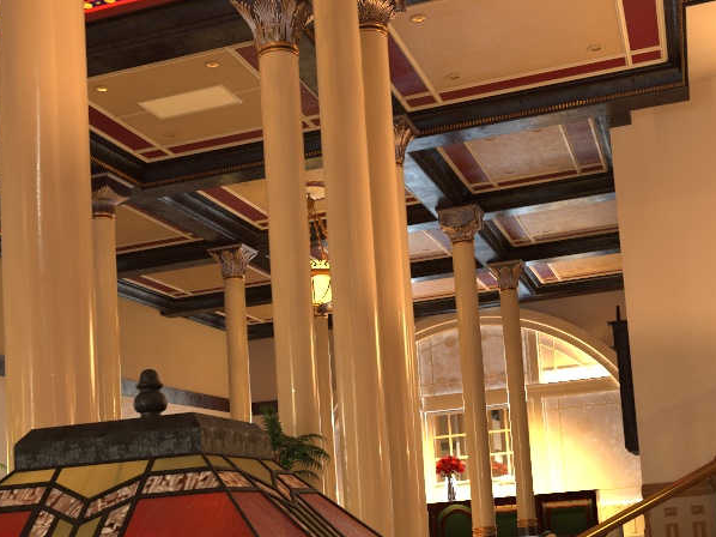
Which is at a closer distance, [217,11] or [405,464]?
[405,464]

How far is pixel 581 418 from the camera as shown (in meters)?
23.8

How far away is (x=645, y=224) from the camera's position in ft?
43.3

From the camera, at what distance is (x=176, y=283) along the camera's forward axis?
21341 millimetres

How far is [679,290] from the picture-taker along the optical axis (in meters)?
12.9

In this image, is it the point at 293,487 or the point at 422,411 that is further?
the point at 422,411

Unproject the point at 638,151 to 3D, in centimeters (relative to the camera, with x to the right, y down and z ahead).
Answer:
(355, -146, 1344)

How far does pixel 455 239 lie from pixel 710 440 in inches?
218

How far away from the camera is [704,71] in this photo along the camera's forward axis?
43.1ft

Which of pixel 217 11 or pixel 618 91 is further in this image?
pixel 618 91

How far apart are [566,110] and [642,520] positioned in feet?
42.9

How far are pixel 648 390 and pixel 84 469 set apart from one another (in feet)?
42.5

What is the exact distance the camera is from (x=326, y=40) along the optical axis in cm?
837

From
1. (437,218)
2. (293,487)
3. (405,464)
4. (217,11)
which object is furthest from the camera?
(437,218)

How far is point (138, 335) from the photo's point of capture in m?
21.8

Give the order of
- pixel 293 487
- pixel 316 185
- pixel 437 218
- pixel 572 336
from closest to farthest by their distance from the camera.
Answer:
pixel 293 487 → pixel 316 185 → pixel 437 218 → pixel 572 336

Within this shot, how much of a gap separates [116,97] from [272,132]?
3737 millimetres

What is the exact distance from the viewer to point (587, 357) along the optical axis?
78.9 ft

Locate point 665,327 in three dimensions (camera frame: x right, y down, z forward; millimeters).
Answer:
(3830, 739, 12867)

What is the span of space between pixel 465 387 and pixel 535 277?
25.7ft

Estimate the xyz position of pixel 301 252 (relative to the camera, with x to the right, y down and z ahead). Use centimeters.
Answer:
(-49, -13, 906)

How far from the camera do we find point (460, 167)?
15.6 meters

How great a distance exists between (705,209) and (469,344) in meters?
4.39
